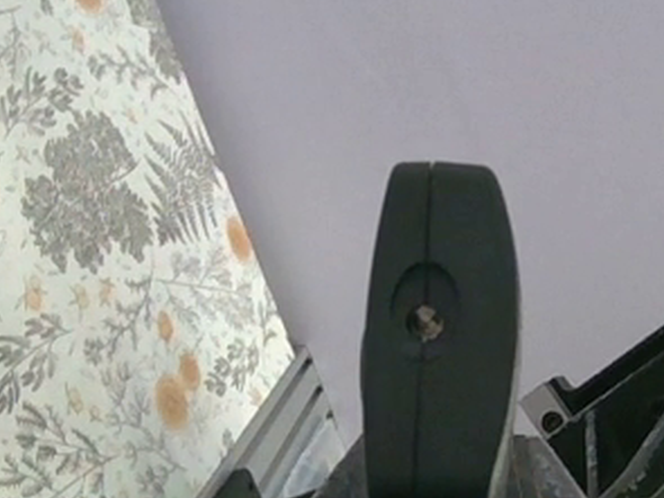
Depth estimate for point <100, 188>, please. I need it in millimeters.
About 675 mm from the camera.
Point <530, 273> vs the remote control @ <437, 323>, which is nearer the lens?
the remote control @ <437, 323>
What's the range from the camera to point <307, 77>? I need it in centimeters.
Point <307, 77> sits about 85.9 cm away.
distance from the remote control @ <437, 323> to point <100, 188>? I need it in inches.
My estimate is 24.1 in.
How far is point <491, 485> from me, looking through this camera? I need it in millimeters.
83 mm or so.
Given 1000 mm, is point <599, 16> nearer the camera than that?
Yep
